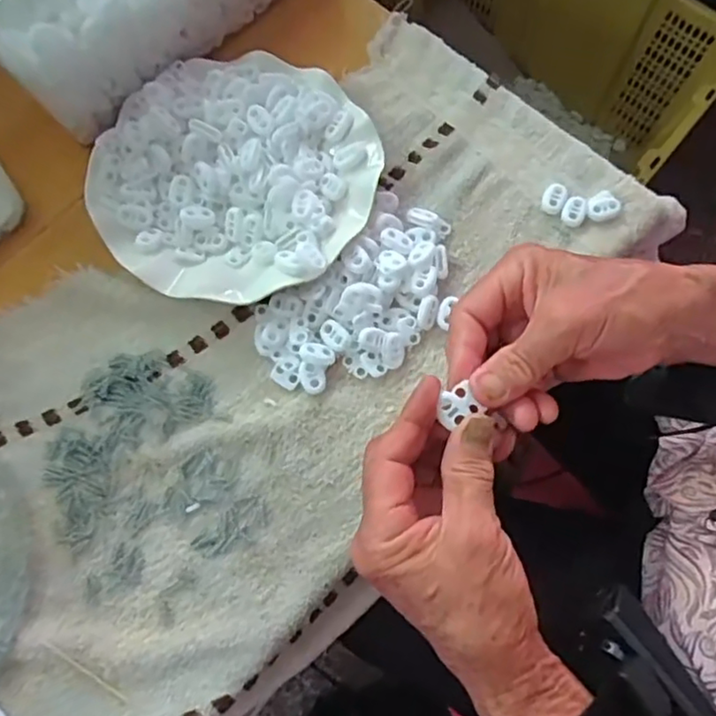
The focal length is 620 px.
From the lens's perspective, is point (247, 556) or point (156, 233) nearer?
point (247, 556)

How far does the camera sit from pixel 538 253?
1.033 ft

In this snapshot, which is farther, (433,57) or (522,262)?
(433,57)

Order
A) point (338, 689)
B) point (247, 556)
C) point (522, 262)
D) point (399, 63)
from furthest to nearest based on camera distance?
point (338, 689) → point (399, 63) → point (247, 556) → point (522, 262)

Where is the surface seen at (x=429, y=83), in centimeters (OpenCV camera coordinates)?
(5.2, -20.0, 44.8)

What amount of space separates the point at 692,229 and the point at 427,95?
67.6 cm

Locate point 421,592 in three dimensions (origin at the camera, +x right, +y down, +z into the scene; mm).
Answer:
(28, 102, 268)

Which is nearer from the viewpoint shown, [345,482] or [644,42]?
[345,482]

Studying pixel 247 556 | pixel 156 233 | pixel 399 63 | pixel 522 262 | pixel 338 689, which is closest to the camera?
pixel 522 262

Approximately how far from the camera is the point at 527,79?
100.8cm

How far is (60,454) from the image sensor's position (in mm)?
370

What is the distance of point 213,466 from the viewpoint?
0.369m

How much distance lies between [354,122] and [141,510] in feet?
0.922

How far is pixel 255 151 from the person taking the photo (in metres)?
0.400

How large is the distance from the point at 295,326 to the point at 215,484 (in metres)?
0.107

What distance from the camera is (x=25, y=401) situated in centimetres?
38.2

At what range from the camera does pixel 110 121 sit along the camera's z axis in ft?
1.399

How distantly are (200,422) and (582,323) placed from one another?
22.7cm

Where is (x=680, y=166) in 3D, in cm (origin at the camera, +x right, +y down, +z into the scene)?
(48.3, -28.7, 92.2)

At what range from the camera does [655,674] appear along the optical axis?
0.286 m

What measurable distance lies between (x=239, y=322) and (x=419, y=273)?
118mm

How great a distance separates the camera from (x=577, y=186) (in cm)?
41.9

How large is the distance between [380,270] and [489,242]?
3.13 inches
